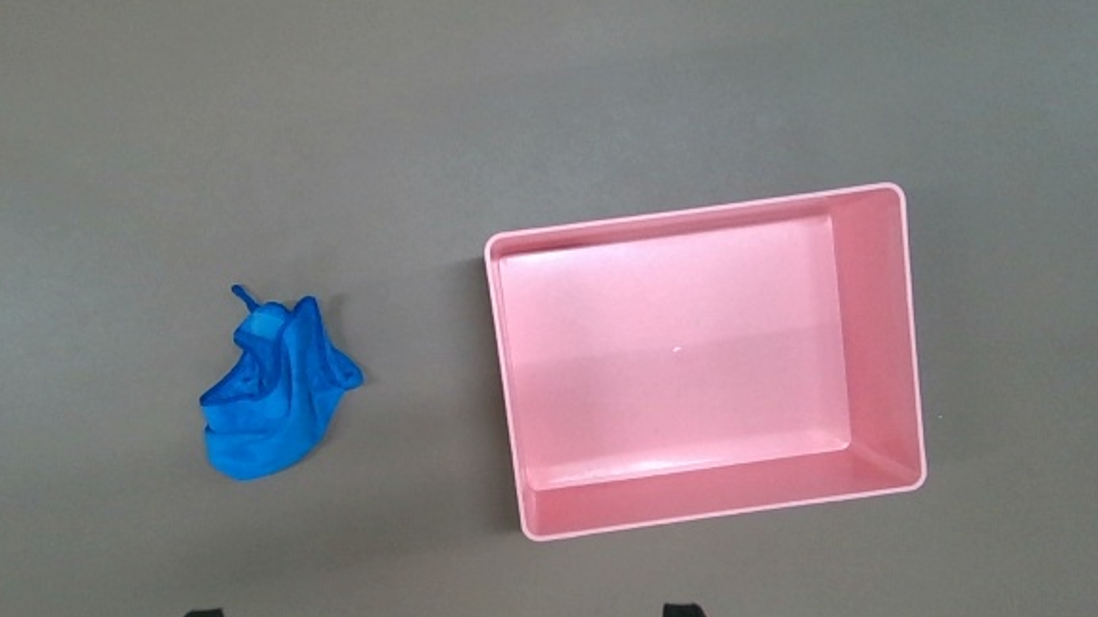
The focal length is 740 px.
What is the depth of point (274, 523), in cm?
67.4
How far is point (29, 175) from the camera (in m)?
0.64
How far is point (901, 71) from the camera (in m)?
0.63
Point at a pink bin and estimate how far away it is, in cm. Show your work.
Location: (711, 359)
Opposite edges: (503, 389), (912, 335)
Size in the image = √((912 − 503)² + (389 − 335)²) = 413 px
Physical size ≈ 33.6 cm
Depth = focal length × physical size / size in the image = 740 × 33.6 / 413 = 60.2 cm
